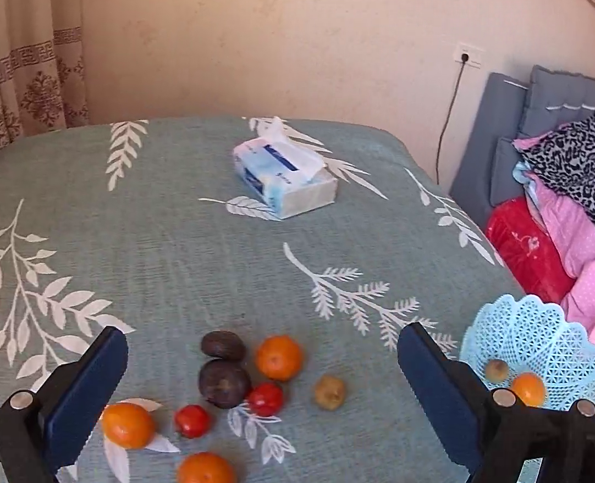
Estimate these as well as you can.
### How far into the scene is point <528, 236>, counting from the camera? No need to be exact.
126cm

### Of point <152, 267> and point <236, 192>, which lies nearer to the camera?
point <152, 267>

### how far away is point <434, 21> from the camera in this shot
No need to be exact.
109cm

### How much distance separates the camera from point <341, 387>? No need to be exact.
26cm

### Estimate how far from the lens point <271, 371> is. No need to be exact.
26cm

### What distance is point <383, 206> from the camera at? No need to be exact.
49cm

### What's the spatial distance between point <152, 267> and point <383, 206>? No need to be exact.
33cm

